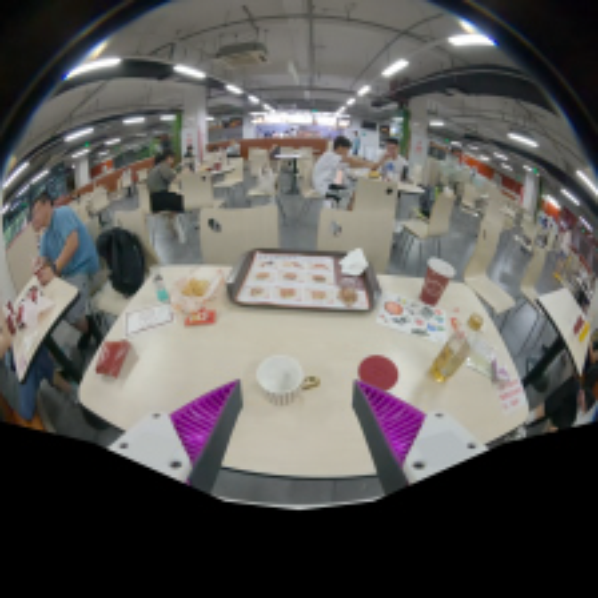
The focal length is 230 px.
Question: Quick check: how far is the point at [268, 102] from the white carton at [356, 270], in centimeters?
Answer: 730.9

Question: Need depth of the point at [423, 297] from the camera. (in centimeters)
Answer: 65.0

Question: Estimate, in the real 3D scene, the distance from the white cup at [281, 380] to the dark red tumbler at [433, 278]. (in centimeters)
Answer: 49.4

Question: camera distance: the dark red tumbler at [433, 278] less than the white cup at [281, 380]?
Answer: no

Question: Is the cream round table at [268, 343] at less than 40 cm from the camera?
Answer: no

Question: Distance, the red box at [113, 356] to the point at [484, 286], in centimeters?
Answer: 194.9

